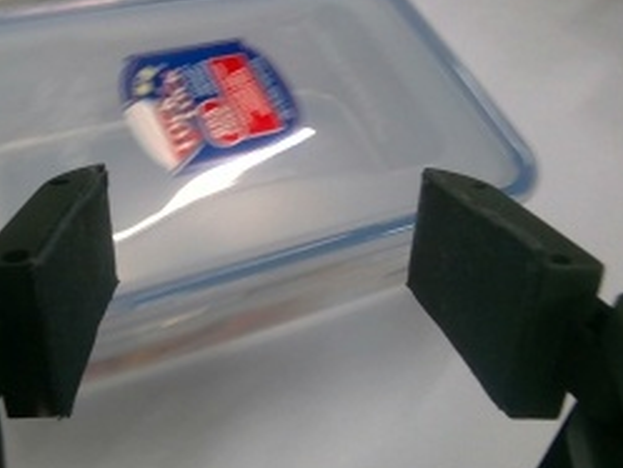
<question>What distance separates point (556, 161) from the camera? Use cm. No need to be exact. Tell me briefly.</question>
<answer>30cm, roughly.</answer>
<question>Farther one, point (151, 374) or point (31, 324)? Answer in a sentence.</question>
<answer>Point (151, 374) is further away.</answer>
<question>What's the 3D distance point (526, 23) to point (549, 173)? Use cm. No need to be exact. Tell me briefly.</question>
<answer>Straight line: 13cm.</answer>
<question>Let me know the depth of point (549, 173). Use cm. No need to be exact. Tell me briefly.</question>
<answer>29cm, roughly.</answer>
